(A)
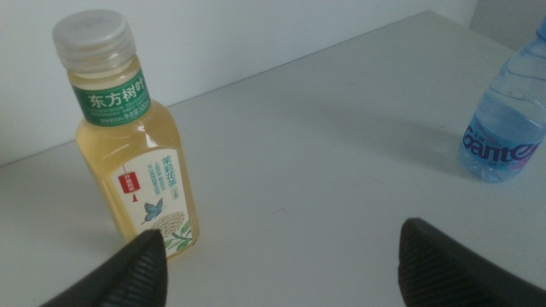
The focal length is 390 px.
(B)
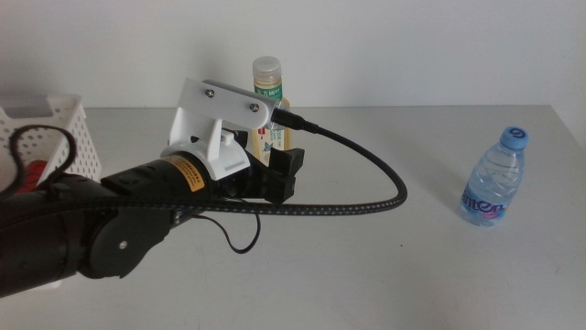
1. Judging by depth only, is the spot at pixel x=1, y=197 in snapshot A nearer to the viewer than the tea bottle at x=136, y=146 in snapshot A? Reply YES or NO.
NO.
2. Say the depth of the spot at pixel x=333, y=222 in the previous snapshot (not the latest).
~37.5 cm.
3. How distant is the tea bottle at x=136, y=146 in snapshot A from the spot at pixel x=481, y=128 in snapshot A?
~30.7 cm.
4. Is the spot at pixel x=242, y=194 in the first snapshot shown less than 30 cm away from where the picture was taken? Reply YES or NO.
NO.
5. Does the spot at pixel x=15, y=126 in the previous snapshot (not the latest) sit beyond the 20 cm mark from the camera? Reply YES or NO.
YES.
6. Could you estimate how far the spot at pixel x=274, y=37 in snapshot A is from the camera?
~51.3 cm.
